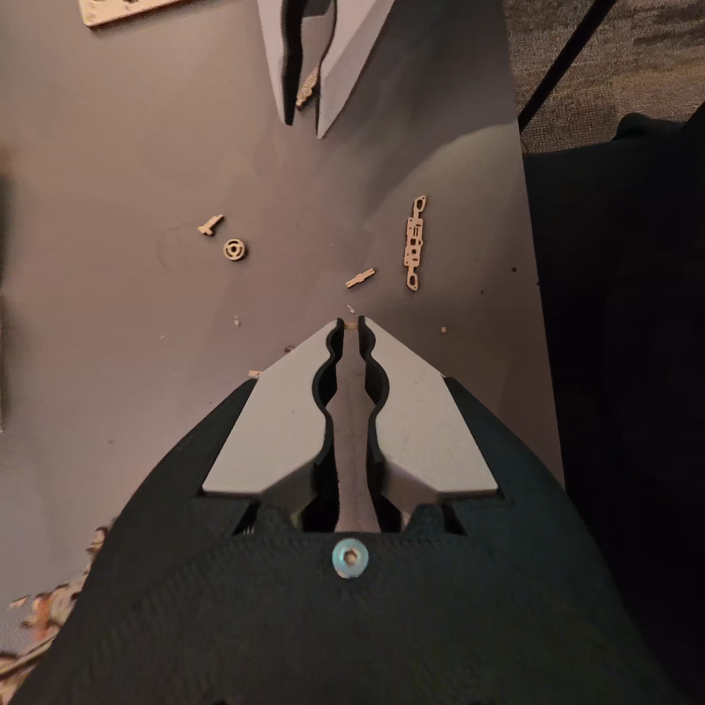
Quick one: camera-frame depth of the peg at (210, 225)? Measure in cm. 17.9 centimeters.
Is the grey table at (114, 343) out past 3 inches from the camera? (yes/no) Yes.
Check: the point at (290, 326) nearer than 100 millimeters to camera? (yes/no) No.
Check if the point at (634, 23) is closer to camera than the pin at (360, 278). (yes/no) No.
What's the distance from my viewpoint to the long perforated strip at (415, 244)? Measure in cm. 17.8 centimeters.
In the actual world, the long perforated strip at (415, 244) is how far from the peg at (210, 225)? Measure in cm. 12.4 centimeters.
